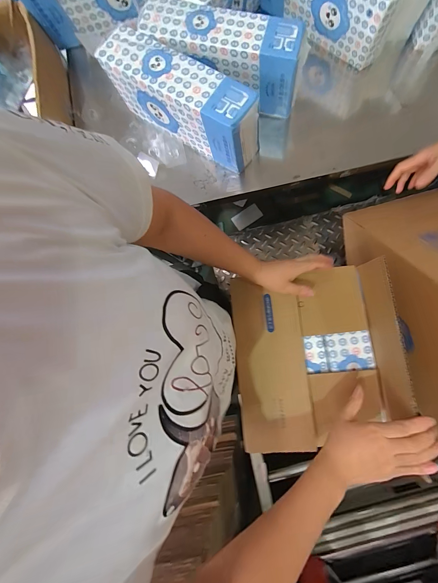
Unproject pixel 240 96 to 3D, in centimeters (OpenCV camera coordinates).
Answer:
(4.1, -35.4, 44.2)

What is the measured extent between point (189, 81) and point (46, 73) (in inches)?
20.36

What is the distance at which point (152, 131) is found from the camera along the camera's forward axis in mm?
617

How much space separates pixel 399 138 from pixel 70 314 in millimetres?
1011

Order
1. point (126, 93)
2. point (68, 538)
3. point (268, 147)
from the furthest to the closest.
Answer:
point (268, 147), point (126, 93), point (68, 538)

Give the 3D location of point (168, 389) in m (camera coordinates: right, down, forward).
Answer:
(-0.039, 0.079, 0.252)

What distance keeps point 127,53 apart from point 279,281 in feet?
1.672

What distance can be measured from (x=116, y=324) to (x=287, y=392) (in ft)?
1.333

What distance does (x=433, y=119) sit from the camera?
25.88 inches

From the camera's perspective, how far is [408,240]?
0.457m

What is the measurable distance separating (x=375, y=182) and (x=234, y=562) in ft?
4.634

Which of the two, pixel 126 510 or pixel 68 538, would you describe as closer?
pixel 68 538

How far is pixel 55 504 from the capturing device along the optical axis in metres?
0.193

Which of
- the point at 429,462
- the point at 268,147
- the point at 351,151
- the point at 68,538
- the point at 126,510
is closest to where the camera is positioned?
the point at 68,538

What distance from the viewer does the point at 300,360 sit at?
1.753ft

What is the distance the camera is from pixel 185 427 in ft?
0.840

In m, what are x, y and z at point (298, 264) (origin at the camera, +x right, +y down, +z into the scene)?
(0.156, -0.057, 0.493)

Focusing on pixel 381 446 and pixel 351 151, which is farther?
pixel 351 151

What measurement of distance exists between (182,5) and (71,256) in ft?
1.930

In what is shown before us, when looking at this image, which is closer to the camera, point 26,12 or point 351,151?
point 26,12

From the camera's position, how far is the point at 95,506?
0.207m

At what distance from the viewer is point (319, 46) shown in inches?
23.09

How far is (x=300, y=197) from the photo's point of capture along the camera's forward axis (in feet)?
4.523
